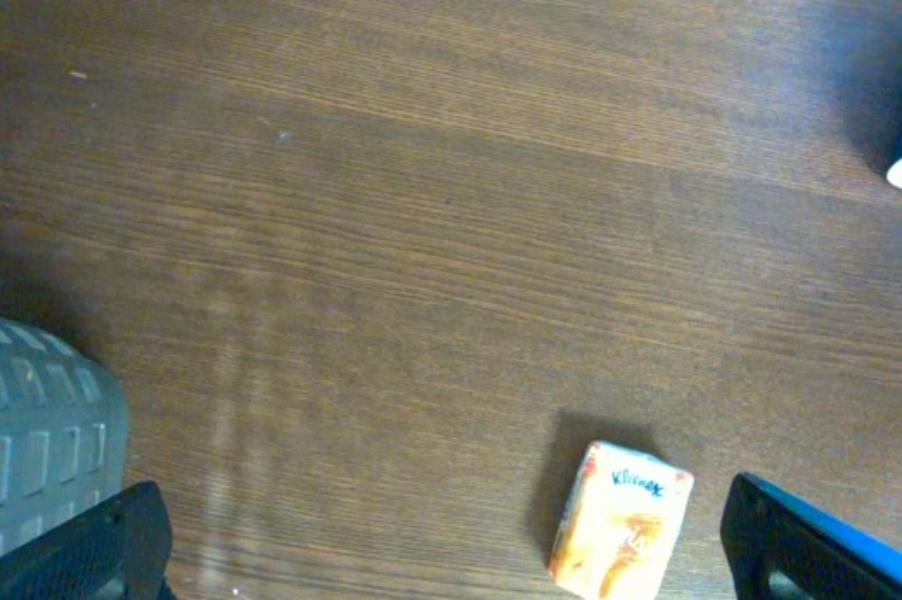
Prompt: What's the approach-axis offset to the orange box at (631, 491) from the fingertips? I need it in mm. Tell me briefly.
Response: About 147 mm along the axis.

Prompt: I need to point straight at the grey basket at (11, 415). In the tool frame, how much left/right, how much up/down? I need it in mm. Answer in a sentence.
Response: Shift 162 mm to the left and 53 mm down.

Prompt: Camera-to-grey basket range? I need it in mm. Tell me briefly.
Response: Approximately 206 mm.

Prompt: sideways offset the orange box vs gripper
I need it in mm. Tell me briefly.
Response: Estimate: 93 mm to the right.

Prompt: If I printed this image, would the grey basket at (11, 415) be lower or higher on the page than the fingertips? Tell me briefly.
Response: In the image, the grey basket at (11, 415) appears higher than the fingertips.

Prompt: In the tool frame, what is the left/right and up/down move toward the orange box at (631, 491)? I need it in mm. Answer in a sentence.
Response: Aligning the claw with the orange box at (631, 491) in the gripper's own frame takes 93 mm to the right and 137 mm down.

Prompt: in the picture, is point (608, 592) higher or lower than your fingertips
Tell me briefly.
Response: Point (608, 592) is lower in the picture.

